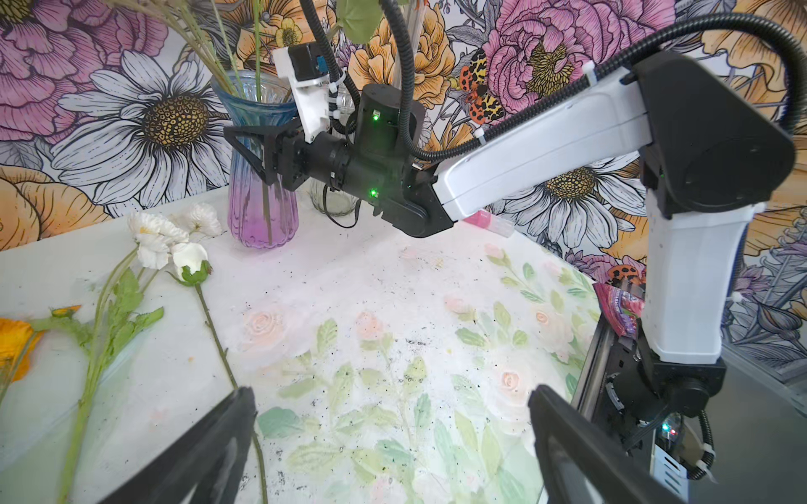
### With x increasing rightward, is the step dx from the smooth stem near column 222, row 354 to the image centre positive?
yes

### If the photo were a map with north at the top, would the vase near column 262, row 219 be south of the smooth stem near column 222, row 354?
no

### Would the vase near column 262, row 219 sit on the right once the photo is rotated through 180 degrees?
yes

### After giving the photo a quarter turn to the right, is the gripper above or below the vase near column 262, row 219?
below

